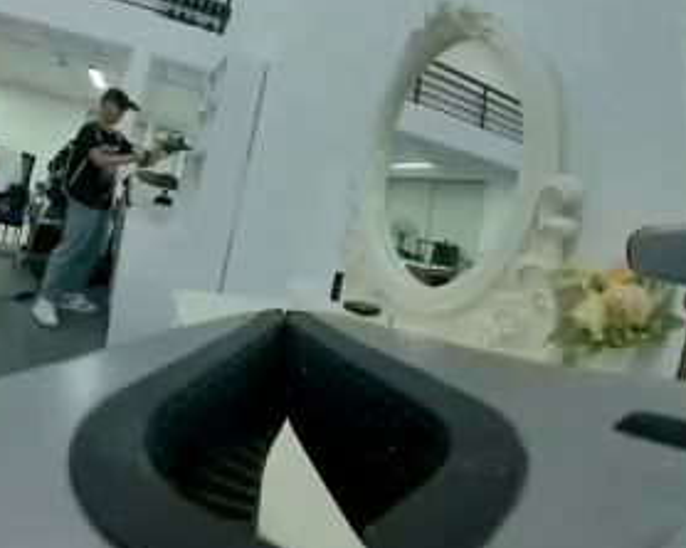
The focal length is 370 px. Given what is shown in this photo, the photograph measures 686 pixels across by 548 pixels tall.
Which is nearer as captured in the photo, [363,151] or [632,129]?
[632,129]

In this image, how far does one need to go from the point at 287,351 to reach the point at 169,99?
4518mm

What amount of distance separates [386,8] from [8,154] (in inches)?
130.46

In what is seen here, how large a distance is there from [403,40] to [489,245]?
670mm

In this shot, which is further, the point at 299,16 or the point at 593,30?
the point at 299,16

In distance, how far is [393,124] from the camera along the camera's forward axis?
946 millimetres

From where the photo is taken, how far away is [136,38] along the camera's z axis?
2815mm

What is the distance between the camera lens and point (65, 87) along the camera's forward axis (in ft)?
12.01

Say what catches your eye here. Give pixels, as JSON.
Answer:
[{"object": "oval mirror", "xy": [447, 151]}]

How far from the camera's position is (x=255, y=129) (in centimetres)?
194.4

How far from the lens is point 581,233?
0.57m

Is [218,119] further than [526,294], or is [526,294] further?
[218,119]

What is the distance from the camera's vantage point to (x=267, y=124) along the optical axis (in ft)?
5.93

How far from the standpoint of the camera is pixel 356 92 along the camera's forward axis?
1.13 meters

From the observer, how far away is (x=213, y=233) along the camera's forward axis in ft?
6.58

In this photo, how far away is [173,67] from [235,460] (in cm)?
415.3

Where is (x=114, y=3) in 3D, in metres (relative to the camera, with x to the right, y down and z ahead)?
(-2.300, -2.554, 2.592)

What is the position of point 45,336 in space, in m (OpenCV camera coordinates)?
(-1.604, 0.476, 1.801)
